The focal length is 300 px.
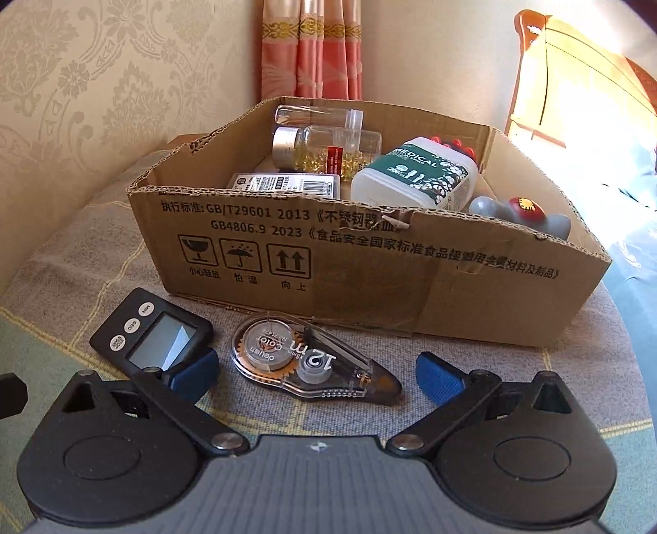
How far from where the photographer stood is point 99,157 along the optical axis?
28.8 centimetres

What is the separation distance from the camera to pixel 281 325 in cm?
15.5

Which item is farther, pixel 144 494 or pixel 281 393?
pixel 281 393

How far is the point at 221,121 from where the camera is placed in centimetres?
58.7

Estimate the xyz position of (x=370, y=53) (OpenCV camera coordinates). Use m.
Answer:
(0.222, -0.959, 1.010)

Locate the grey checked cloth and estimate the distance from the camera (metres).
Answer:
[82,263], 0.195 metres

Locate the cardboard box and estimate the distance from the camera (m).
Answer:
(370,271), 0.134 m

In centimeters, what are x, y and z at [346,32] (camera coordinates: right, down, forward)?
(9.2, -80.6, 74.3)

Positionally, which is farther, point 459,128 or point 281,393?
point 459,128

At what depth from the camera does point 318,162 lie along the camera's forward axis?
247 millimetres

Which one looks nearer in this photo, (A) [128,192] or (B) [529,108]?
(A) [128,192]

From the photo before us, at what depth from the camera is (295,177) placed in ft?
0.751

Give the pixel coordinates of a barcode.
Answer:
(318, 187)

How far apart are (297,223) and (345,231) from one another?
2.0 centimetres

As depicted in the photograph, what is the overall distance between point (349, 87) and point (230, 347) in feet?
3.340

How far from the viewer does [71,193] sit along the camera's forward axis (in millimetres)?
257

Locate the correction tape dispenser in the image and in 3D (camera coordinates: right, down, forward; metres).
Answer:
(314, 362), at (-0.002, 0.038, 0.141)

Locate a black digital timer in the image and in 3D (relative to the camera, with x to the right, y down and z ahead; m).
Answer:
(150, 333), at (-0.094, 0.029, 0.152)

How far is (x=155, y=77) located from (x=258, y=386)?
464mm

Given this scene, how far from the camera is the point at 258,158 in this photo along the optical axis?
0.938 ft

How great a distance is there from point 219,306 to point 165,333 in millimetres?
37

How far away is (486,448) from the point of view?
0.049 m
